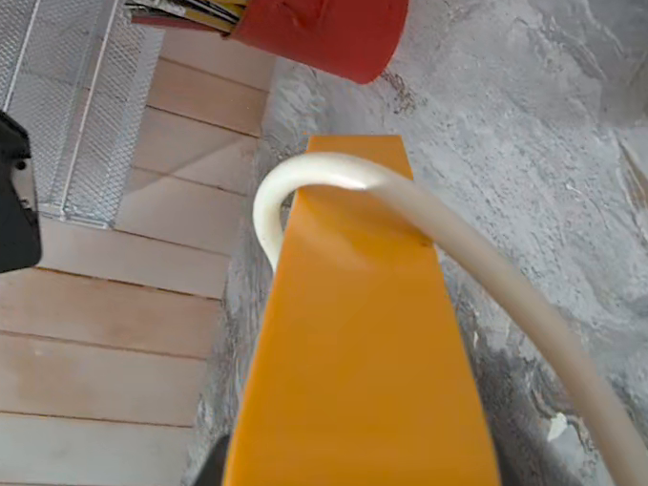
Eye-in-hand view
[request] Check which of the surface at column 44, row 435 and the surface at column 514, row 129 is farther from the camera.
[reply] Looks like the surface at column 44, row 435.
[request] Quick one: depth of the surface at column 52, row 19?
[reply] Roughly 594 millimeters from the viewpoint.
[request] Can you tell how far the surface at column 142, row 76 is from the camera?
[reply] Somewhere near 626 millimeters.
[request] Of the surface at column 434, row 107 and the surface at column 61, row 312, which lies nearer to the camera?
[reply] Looks like the surface at column 434, row 107.
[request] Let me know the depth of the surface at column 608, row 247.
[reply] 264 millimeters, roughly.
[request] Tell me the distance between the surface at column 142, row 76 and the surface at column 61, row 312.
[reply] Best guess: 249 millimeters.
